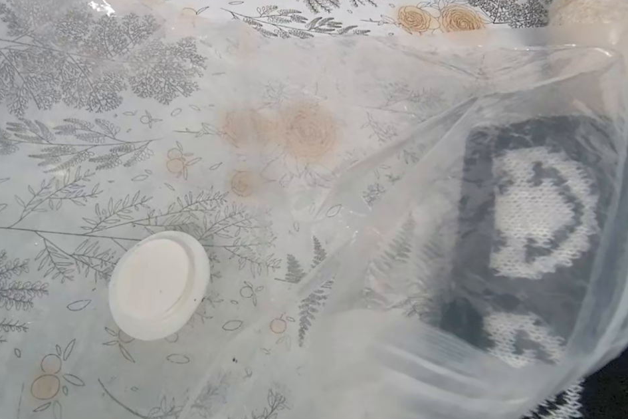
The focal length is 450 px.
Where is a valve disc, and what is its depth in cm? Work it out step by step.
Location: (158, 284)
Edges: (119, 259), (196, 309)
Size in the image = √((196 − 119)² + (309 − 259)²) = 92 px
Real size ≈ 4.8 cm
Distance from the camera = focal length × real size / size in the image = 450 × 4.8 / 92 = 23.5 cm
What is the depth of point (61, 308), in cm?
23.3
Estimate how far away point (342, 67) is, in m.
0.326
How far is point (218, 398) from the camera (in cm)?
22.6
